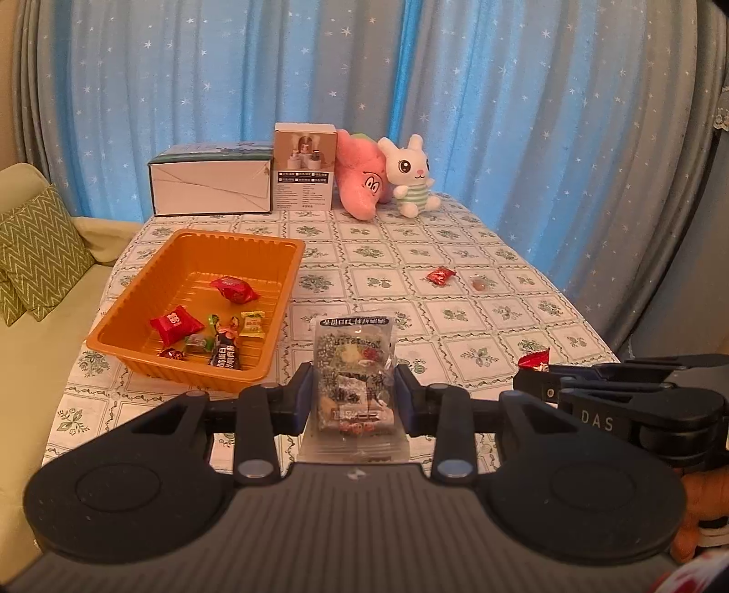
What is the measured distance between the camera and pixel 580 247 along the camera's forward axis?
1.100 meters

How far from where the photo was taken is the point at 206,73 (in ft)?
2.590

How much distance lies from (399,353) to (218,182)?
506 mm

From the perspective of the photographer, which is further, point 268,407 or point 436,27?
point 436,27

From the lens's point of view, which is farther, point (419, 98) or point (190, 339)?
point (419, 98)

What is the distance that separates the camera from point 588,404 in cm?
12.0

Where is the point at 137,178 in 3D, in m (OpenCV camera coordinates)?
(-0.801, -0.405, 1.020)

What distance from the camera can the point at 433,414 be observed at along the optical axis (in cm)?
9.7

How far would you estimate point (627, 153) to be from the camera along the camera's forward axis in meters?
0.845

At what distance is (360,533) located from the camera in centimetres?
4.4

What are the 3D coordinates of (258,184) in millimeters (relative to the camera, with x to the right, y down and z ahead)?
(-203, -214, 667)

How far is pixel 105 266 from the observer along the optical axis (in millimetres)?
1017

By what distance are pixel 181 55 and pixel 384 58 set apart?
0.612m

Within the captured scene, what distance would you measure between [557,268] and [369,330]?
1.290m

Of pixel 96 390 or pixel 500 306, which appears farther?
pixel 500 306

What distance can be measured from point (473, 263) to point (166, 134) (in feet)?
3.310

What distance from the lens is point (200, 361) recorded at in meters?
0.364

